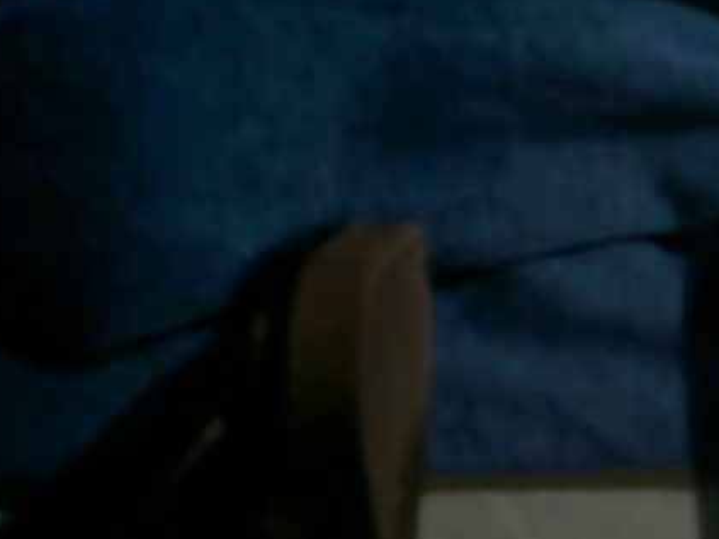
[request] Range to point x=109, y=284? No need to be exact.
[reply] approximately 7 in
[request] Range to point x=107, y=182? No need to be exact.
[reply] approximately 7 in
[request] Range to point x=587, y=9? No need to be exact.
[reply] approximately 8 in
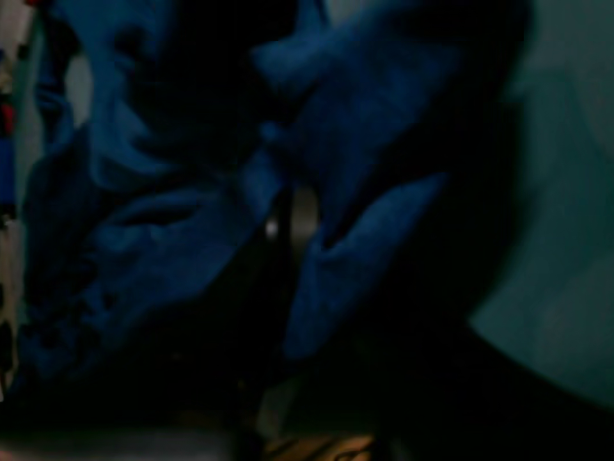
[request] Range to point x=20, y=89? No need to be exact.
[reply] approximately 23 in
[request] Range to point x=19, y=147? No need to be exact.
[reply] approximately 24 in
[request] Range to point x=8, y=285? No need to be exact.
[reply] approximately 26 in
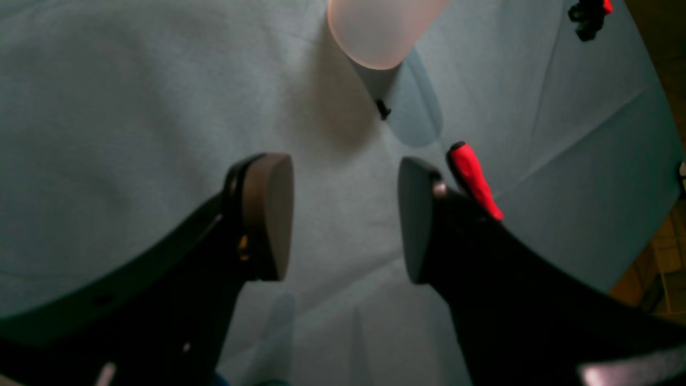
[request] Range to point x=338, y=319? No need to be exact.
[reply] approximately 8 in
[request] Range to point x=636, y=49? No need to be exact.
[reply] approximately 21 in
[request] Range to point x=33, y=259? No need to be exact.
[reply] approximately 6 in
